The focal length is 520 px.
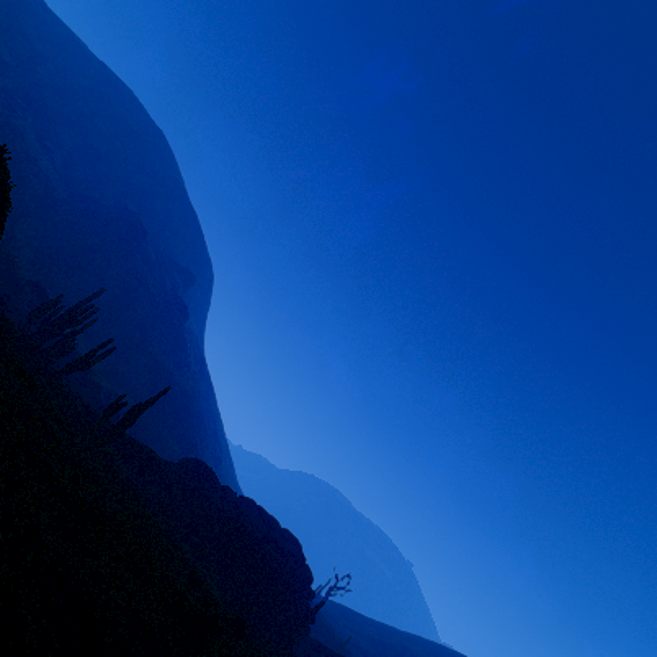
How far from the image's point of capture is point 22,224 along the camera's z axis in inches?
2387

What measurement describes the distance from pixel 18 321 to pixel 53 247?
28862 millimetres

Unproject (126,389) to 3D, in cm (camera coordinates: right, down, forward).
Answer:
(-2385, 711, 6243)

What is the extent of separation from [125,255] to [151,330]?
11795 millimetres

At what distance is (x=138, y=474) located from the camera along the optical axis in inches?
1213

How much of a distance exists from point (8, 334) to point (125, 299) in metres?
49.0

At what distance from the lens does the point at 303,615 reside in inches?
1403

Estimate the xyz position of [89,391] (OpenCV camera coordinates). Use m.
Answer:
(-20.42, 5.27, 45.12)

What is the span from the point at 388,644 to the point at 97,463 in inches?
3022

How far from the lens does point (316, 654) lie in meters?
41.2

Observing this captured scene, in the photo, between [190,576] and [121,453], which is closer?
[190,576]

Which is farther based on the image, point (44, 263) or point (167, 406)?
point (167, 406)

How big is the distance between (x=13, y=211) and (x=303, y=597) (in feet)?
172

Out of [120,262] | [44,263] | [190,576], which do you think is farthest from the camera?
[120,262]

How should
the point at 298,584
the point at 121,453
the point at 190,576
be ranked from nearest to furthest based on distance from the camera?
the point at 190,576 → the point at 121,453 → the point at 298,584

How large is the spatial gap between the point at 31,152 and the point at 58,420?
67.8m

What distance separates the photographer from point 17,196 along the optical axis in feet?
203

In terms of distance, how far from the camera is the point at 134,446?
31.4 m

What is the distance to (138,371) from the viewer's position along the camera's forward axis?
214ft

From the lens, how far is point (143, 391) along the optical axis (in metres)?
64.3

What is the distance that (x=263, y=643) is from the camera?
2399 cm

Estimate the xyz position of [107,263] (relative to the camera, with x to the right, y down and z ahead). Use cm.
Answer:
(-2997, -885, 7071)

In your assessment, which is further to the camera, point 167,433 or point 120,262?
point 120,262
